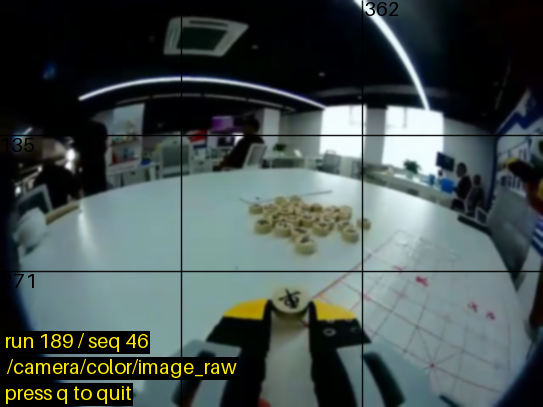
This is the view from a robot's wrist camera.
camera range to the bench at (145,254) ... 174 millimeters
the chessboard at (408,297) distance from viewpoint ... 136 millimeters
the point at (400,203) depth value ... 497 millimeters
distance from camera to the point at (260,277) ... 167 millimeters
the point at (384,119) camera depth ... 3722 millimeters
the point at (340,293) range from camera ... 149 millimeters
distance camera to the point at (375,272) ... 178 millimeters
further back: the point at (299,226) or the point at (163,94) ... the point at (163,94)
